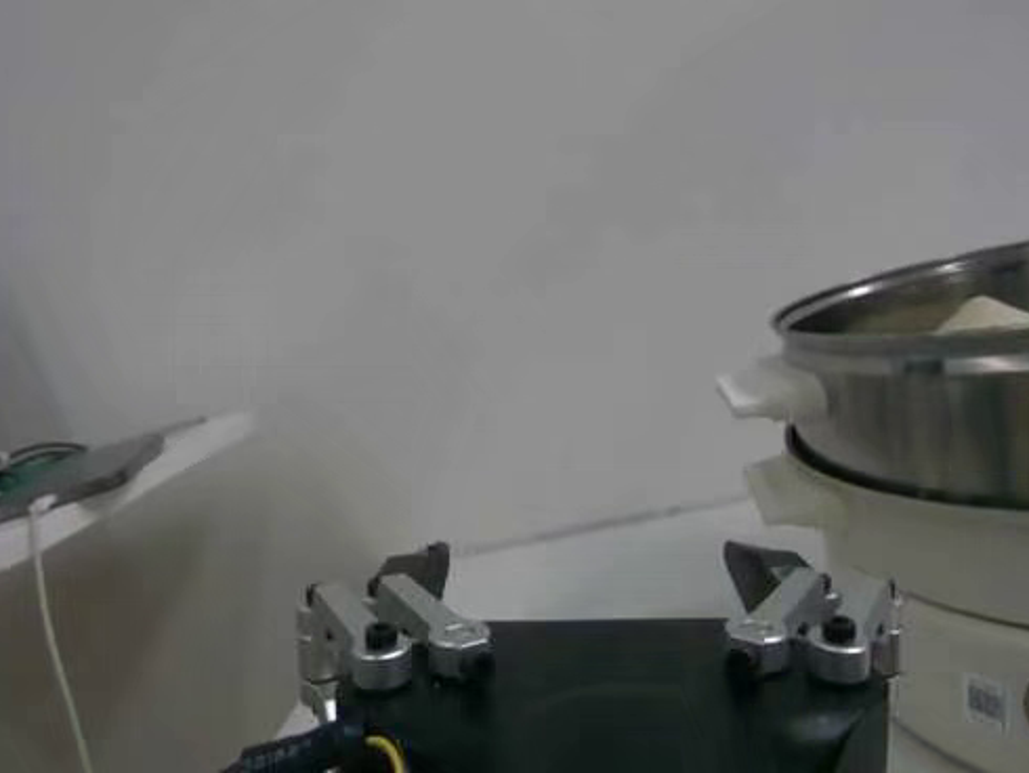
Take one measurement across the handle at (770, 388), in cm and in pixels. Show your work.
Real size ≈ 5.6 cm
Opposite edges: (719, 388), (822, 388)
Size in the image = 822 − 719 = 103 px
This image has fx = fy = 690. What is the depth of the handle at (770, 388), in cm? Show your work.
Depth = focal length × real size / size in the image = 690 × 5.6 / 103 = 37.5 cm
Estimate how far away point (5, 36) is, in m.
0.68
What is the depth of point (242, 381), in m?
0.73
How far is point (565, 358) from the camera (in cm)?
70.9
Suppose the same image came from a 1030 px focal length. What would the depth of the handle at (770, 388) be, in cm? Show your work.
Depth = focal length × real size / size in the image = 1030 × 5.6 / 103 = 56.0 cm
